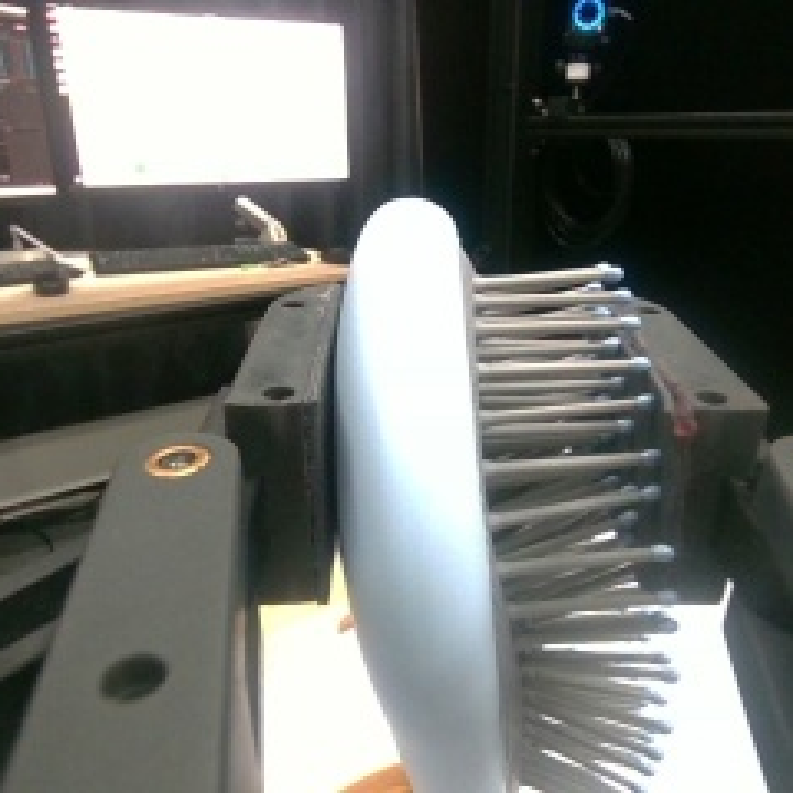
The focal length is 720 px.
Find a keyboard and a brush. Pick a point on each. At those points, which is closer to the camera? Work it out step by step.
Keyboard: pixel (186, 256), depth ≈ 151.4 cm
Brush: pixel (497, 404), depth ≈ 10.0 cm
Depths: 10.0 < 151.4
Answer: brush
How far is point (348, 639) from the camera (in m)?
0.480
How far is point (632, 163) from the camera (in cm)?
140.0
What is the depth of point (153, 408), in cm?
174.0
